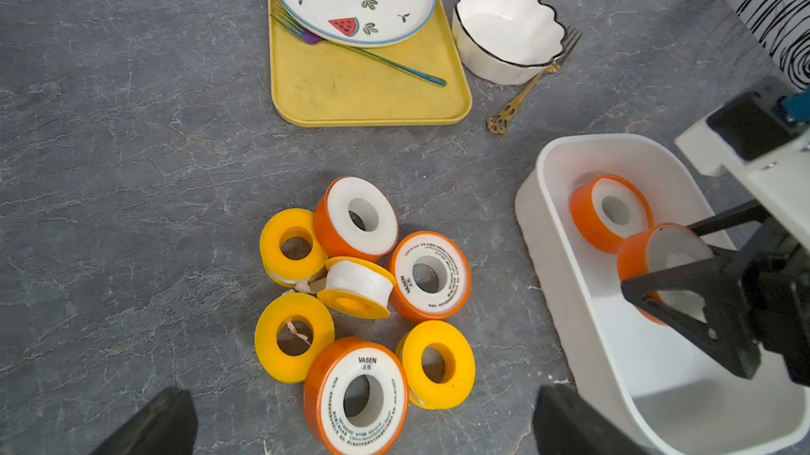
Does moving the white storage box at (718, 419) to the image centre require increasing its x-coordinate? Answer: No
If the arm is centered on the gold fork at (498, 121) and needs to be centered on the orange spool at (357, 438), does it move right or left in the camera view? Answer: Left
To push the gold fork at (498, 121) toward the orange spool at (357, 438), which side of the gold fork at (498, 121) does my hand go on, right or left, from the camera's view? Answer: Right
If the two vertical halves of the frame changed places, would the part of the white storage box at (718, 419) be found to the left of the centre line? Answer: Yes
